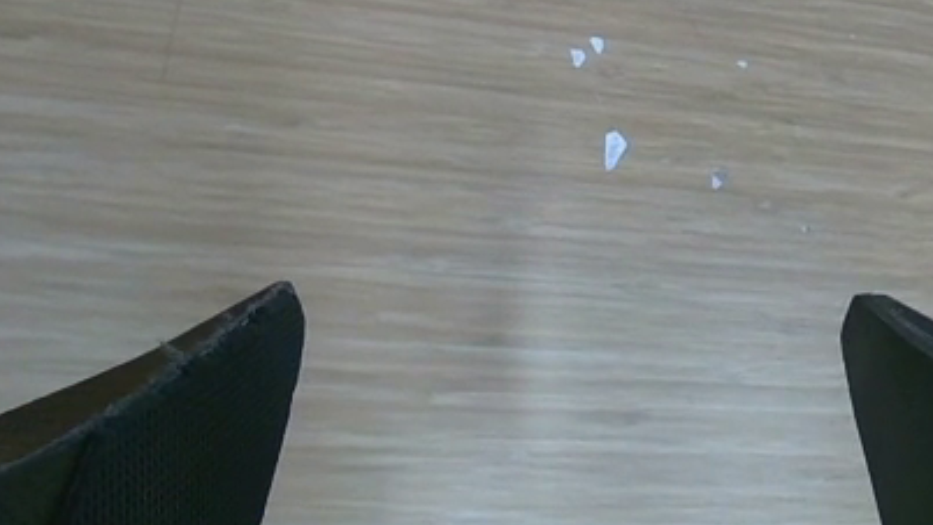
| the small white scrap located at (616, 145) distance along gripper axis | 0.178 m |
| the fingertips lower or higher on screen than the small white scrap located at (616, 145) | lower |
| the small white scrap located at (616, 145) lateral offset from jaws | right 0.011 m |
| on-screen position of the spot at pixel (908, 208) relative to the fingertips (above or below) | above |
